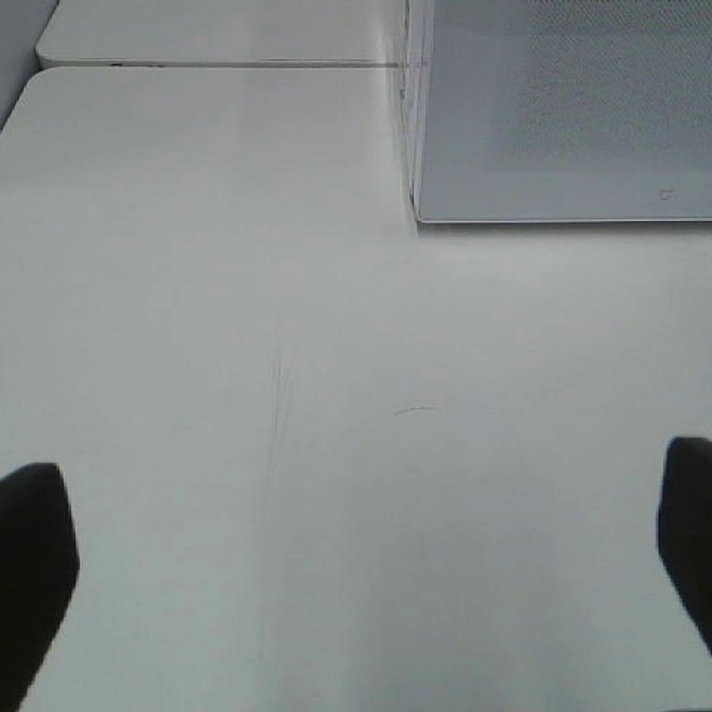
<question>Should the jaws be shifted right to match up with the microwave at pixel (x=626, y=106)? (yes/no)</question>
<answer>Yes</answer>
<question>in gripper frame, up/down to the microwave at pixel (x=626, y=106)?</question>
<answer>The TCP, moving up or down in the tool frame to center on the microwave at pixel (x=626, y=106), needs to go 1.4 inches up.</answer>
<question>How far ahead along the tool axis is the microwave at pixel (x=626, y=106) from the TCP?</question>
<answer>The microwave at pixel (x=626, y=106) lies ahead of the gripper tips, along the gripper axis, by 15.1 inches.</answer>
